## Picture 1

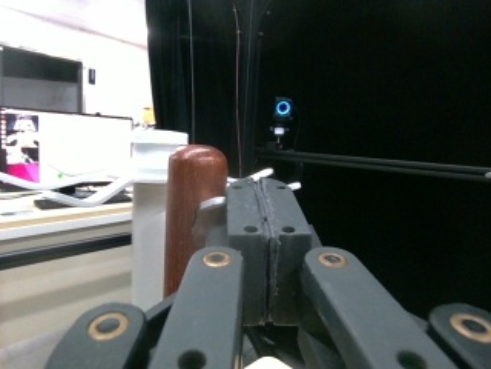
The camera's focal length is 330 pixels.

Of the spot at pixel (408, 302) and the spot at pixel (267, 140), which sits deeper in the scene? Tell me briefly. I think the spot at pixel (267, 140).
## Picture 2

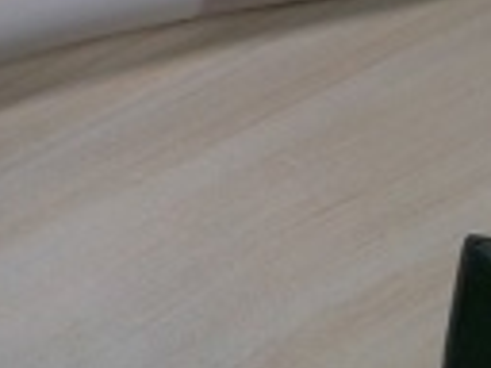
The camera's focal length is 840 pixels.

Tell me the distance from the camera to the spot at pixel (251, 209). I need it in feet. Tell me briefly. About 0.6 ft from the camera.
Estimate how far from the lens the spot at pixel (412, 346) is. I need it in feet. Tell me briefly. The depth is 0.6 ft.
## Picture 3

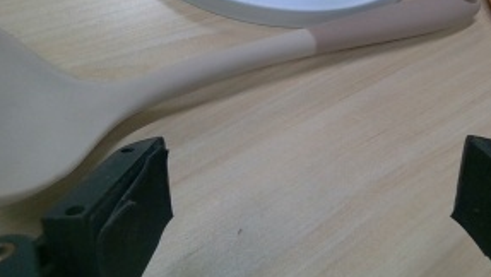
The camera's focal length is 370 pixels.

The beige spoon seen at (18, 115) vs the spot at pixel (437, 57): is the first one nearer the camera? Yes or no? yes
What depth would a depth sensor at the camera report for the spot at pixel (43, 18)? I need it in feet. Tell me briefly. Depth: 0.6 ft.
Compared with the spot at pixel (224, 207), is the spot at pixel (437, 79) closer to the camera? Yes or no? no
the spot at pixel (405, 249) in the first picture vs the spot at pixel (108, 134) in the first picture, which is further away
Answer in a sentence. I'd go with the spot at pixel (108, 134) in the first picture.
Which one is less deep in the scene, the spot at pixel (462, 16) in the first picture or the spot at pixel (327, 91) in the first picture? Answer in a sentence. The spot at pixel (462, 16) in the first picture is closest.
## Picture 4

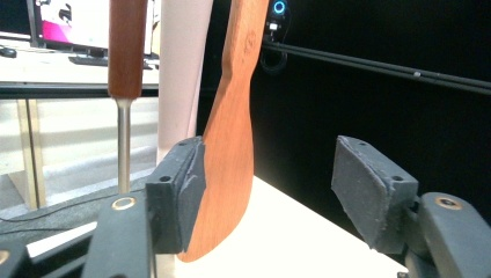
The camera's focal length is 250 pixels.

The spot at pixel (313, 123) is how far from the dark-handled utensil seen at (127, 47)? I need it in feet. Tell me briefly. About 4.1 ft apart.
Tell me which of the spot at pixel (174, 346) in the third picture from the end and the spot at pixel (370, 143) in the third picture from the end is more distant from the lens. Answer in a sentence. That's the spot at pixel (370, 143) in the third picture from the end.
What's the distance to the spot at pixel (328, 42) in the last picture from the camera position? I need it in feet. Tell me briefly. Roughly 3.9 ft.
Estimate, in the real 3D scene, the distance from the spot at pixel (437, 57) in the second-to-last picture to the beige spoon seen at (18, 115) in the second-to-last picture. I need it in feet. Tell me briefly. ~0.7 ft
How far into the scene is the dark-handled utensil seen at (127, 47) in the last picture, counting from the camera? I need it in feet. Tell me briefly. Close to 0.4 ft.
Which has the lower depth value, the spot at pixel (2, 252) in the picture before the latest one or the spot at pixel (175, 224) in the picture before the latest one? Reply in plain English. The spot at pixel (2, 252) in the picture before the latest one, I think.
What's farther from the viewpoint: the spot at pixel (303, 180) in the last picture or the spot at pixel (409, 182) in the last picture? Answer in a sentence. It would be the spot at pixel (303, 180) in the last picture.
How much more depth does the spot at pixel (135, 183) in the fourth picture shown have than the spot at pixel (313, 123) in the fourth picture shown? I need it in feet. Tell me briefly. 1.4 ft behind.
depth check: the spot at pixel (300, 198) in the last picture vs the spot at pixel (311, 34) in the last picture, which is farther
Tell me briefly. That's the spot at pixel (300, 198) in the last picture.
